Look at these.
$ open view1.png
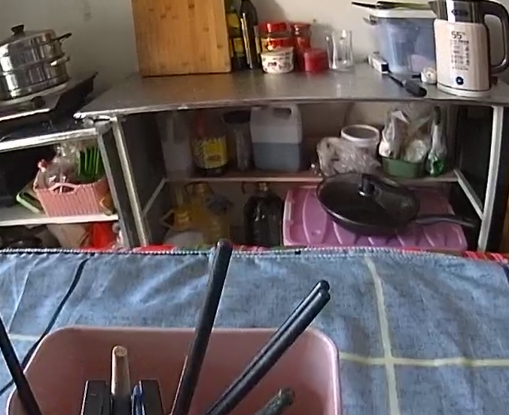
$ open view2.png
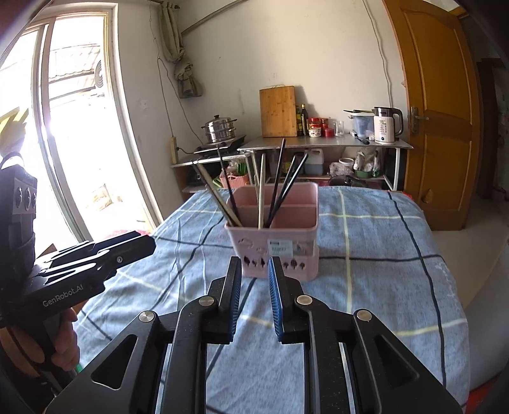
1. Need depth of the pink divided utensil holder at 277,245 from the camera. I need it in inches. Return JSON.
{"answer_in": 11.7}
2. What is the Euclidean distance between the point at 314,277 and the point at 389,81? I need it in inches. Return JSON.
{"answer_in": 66.0}
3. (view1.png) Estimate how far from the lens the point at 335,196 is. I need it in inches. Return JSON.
{"answer_in": 51.2}
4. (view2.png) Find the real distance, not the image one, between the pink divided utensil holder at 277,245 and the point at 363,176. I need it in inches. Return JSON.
{"answer_in": 54.0}
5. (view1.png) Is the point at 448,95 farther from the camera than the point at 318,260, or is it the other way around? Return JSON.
{"answer": "point at 448,95"}
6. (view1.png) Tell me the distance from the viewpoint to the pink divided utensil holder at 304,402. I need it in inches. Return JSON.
{"answer_in": 8.4}
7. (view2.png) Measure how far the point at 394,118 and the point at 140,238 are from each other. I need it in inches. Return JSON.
{"answer_in": 53.8}
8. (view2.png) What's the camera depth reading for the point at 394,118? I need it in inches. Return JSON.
{"answer_in": 34.5}
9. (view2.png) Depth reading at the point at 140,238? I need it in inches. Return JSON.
{"answer_in": 5.7}
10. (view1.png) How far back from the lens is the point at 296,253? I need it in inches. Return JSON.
{"answer_in": 20.2}
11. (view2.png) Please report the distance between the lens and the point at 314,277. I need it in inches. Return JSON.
{"answer_in": 12.5}
